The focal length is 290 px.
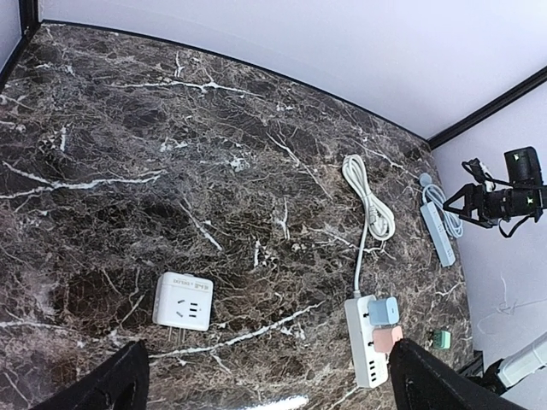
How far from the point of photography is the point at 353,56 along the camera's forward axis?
0.58 metres

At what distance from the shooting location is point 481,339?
0.67 metres

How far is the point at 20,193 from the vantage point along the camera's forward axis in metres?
0.28

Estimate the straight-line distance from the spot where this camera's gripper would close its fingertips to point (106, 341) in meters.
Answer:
0.28

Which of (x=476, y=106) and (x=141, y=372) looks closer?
(x=141, y=372)

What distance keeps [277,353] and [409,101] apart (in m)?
0.73

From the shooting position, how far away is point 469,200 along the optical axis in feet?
1.58

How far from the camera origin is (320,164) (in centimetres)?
54.8

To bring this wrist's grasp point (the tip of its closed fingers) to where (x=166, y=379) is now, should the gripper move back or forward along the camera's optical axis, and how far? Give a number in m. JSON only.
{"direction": "forward", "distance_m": 0.200}

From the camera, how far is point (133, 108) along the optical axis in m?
0.40

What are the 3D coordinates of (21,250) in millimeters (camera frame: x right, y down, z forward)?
(-288, 52, 258)

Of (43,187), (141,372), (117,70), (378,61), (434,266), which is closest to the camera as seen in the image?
(141,372)

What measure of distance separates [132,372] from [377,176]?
2.107ft

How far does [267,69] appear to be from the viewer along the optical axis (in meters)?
0.60

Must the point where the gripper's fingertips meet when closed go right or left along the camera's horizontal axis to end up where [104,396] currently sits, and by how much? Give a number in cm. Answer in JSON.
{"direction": "left", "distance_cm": 4.8}

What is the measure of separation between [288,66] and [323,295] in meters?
0.48

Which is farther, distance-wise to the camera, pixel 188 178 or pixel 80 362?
pixel 188 178

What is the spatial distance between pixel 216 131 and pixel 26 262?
0.34m

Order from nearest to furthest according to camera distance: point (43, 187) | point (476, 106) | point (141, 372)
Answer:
point (141, 372) → point (43, 187) → point (476, 106)

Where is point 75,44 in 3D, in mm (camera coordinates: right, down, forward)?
(-328, -277, 376)

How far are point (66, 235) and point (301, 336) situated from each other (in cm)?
34.8

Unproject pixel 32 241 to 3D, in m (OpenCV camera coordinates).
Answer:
(-0.278, 0.042, 0.269)

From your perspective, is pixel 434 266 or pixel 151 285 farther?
pixel 434 266

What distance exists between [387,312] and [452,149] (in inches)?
29.04

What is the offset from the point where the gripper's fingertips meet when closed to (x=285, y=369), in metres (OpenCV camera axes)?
(0.025, 0.176, 0.277)

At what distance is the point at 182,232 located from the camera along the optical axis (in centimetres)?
37.2

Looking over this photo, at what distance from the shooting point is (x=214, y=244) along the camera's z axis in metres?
0.39
